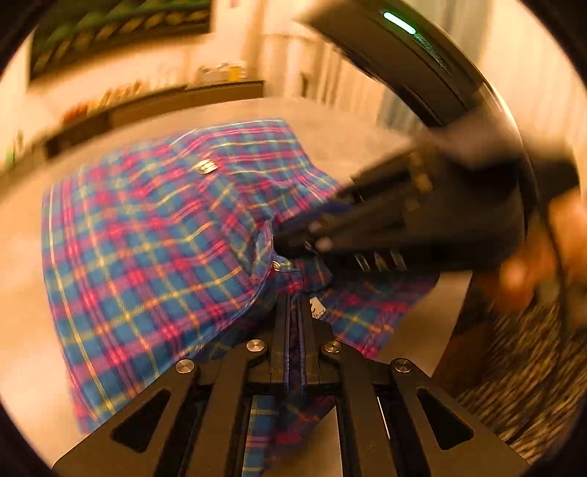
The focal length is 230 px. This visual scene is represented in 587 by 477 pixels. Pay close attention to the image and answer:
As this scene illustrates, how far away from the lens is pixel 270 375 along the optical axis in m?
0.064

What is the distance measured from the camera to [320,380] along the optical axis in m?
0.062

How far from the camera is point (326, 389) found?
0.201ft

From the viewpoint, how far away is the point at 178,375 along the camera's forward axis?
0.184ft

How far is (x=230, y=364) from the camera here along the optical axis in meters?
0.063

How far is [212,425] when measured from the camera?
0.129ft

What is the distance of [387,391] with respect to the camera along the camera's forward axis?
57 millimetres

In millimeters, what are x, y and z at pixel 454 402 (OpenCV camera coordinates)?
(46, 44, 39)

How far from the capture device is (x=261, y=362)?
69 millimetres

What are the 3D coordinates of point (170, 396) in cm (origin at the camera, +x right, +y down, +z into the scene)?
(-3.5, 4.5, 5.0)

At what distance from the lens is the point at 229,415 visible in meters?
0.043

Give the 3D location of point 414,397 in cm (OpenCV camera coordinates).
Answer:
(3.4, 4.2, 4.5)
